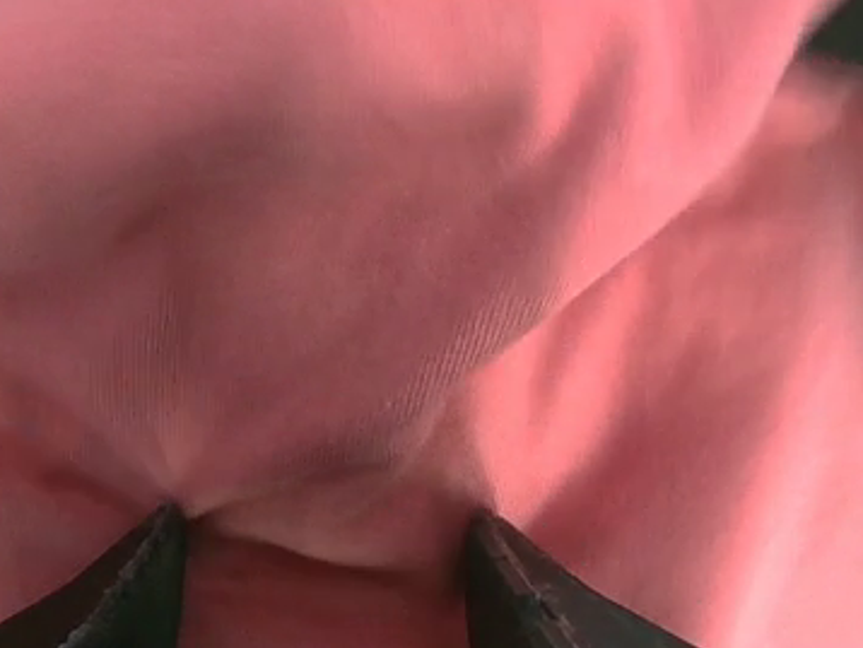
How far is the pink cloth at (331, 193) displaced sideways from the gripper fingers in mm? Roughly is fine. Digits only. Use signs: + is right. +1
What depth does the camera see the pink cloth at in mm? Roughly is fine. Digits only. 119
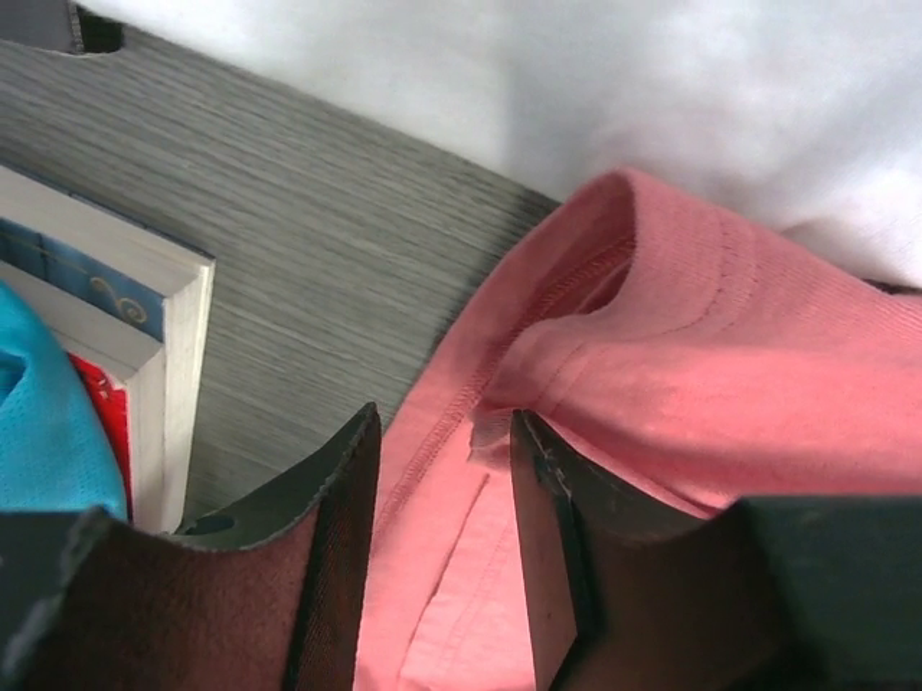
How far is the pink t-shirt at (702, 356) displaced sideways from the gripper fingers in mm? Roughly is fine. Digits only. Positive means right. +61
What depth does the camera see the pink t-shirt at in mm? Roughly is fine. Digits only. 136
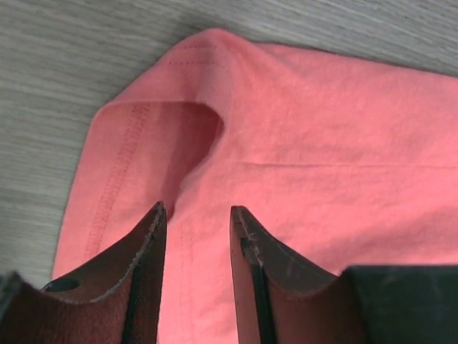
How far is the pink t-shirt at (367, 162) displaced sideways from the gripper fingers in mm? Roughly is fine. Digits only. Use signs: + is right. +84
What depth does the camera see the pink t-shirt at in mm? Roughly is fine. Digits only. 196
